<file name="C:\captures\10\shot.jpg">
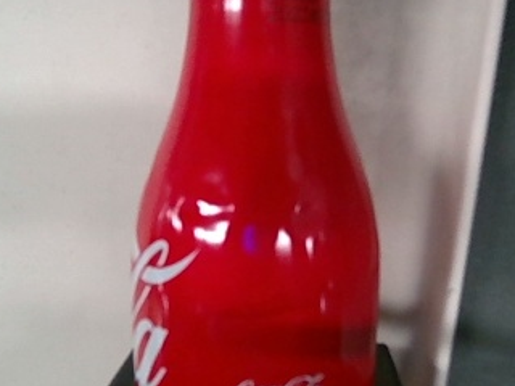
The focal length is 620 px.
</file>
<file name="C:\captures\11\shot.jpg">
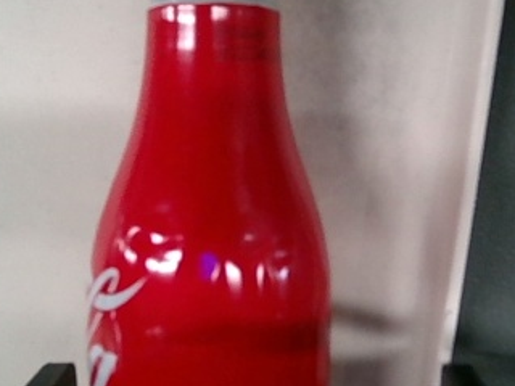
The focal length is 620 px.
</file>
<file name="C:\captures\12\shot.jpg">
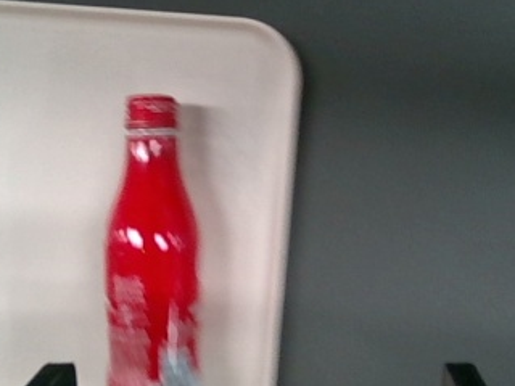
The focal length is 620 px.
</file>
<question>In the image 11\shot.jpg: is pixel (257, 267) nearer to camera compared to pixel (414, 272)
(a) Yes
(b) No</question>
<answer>a</answer>
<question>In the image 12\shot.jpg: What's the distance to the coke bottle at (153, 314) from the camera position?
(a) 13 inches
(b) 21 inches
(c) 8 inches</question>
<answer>a</answer>
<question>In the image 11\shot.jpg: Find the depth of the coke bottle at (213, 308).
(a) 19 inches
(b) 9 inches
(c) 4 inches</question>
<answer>c</answer>
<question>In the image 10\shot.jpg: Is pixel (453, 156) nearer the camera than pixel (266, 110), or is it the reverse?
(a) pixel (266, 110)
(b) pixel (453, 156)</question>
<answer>a</answer>
